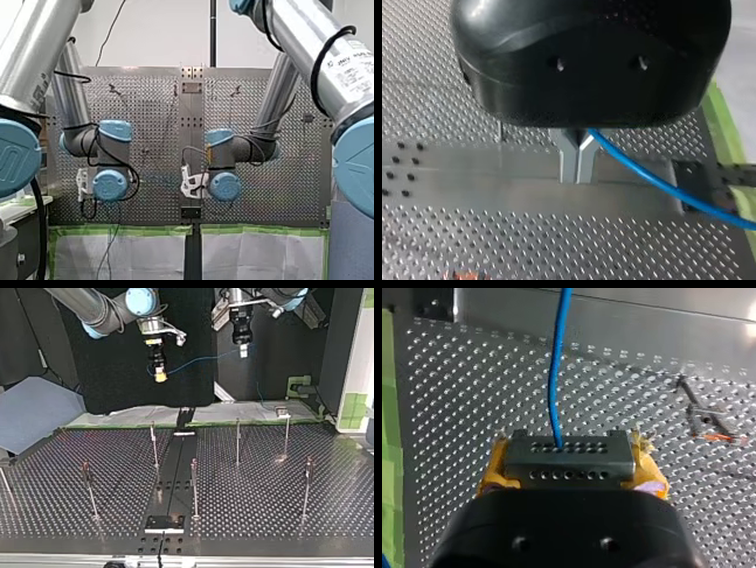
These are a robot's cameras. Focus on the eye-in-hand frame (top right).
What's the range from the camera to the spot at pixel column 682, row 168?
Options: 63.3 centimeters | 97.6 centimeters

63.3 centimeters

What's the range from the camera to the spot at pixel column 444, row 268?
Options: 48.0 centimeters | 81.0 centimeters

48.0 centimeters

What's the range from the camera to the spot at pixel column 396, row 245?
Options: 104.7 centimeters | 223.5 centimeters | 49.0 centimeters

49.0 centimeters

